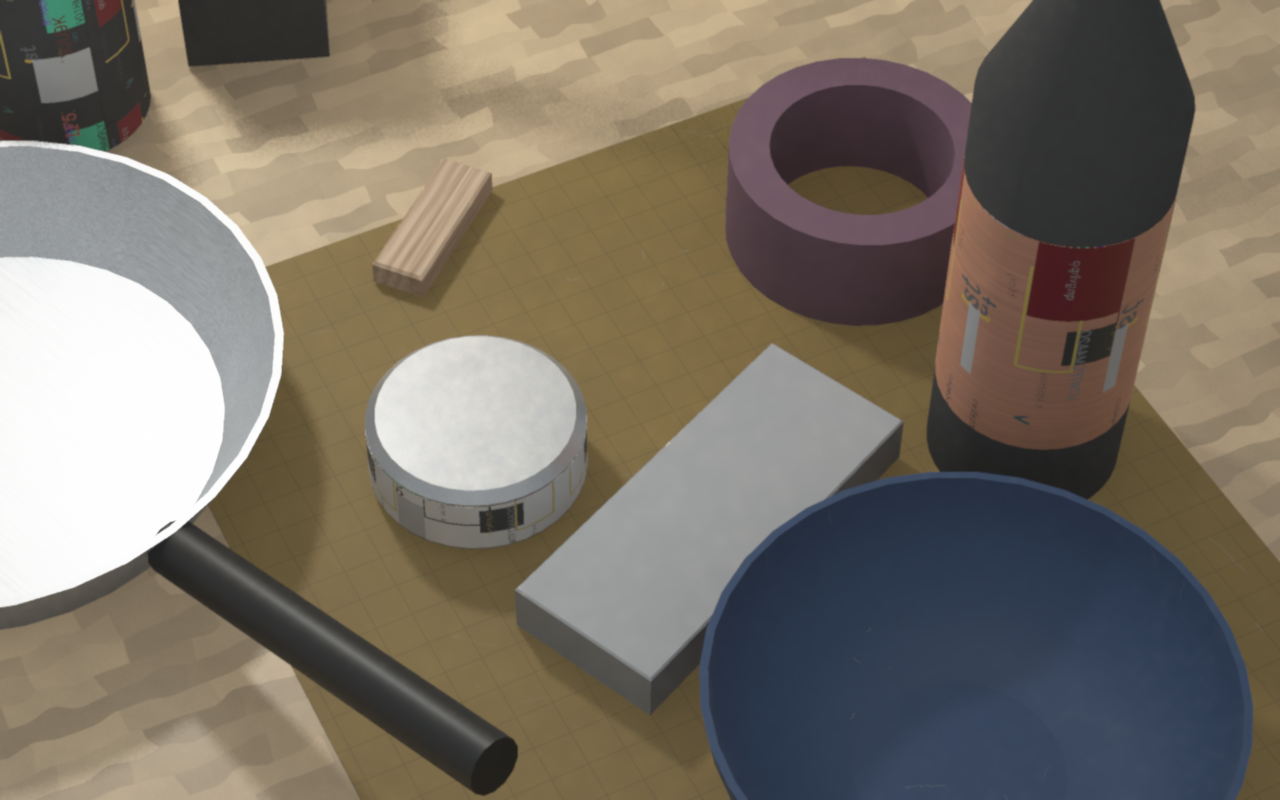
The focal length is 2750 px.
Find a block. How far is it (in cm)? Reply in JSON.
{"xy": [432, 227], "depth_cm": 114.3}
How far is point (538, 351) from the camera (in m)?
1.070
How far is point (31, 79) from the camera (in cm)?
114.0
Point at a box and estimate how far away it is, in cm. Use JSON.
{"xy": [700, 523], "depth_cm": 103.0}
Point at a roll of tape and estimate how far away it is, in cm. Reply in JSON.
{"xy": [846, 132], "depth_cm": 117.0}
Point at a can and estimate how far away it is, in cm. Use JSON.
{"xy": [477, 442], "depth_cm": 103.9}
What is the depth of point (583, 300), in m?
1.134
